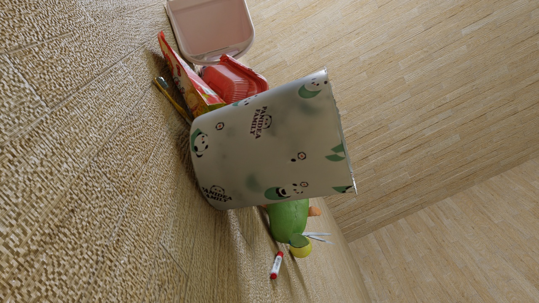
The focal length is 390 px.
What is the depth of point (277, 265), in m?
0.86
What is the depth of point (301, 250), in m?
1.07
